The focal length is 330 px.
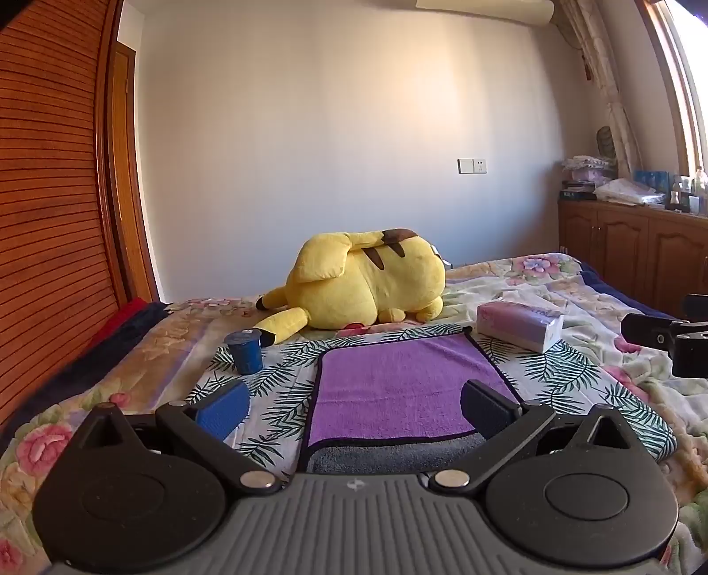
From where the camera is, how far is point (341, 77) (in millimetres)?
1471

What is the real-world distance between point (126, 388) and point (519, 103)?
2.20m

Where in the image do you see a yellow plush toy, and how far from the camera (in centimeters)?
[367, 283], 75.7 centimeters

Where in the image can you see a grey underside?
(380, 458)

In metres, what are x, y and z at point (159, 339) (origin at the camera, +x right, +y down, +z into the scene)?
(-0.479, 0.079, 0.692)

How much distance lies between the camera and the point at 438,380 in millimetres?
475

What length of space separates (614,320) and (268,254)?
1.64 meters

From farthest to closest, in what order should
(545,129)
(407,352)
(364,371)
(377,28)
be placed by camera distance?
(545,129), (377,28), (407,352), (364,371)

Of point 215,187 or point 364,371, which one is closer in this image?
point 364,371

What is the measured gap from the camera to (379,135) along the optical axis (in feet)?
5.21

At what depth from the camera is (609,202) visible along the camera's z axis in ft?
4.06

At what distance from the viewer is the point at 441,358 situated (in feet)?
1.77

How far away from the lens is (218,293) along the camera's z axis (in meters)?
1.83

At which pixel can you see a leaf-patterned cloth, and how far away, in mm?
(283,398), 478 mm

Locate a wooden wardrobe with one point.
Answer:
(48, 221)

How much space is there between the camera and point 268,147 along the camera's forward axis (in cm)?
158.1

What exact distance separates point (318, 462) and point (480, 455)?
282 millimetres

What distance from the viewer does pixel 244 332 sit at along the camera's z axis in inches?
22.54

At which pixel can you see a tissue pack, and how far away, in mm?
[520,325], 535 mm

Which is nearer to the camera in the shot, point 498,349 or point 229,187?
point 498,349

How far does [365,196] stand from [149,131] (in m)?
1.39

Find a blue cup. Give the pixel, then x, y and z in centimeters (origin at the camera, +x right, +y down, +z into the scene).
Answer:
(244, 351), at (-19.4, 7.8, 54.0)

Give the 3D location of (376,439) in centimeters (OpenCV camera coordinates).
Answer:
(2.0, 14.4, 33.7)
